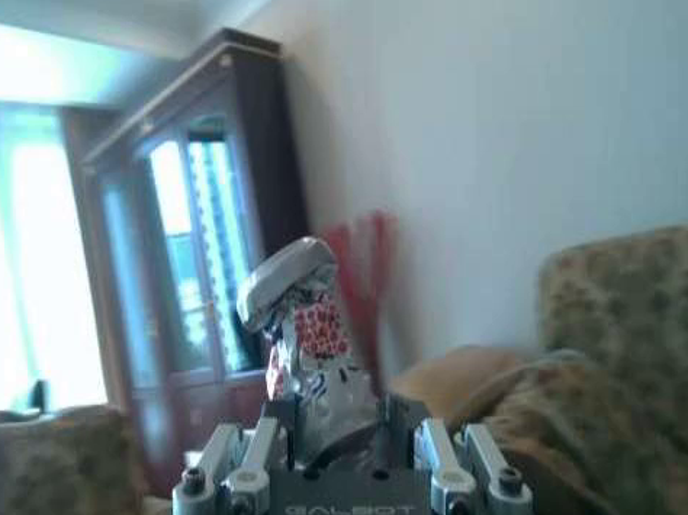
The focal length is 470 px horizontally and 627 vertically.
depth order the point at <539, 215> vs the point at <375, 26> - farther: The point at <375, 26>.
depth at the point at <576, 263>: 5.4 ft.
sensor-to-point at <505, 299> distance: 6.8 ft.
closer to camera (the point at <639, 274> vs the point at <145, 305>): The point at <639, 274>.
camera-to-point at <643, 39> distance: 5.8 ft.
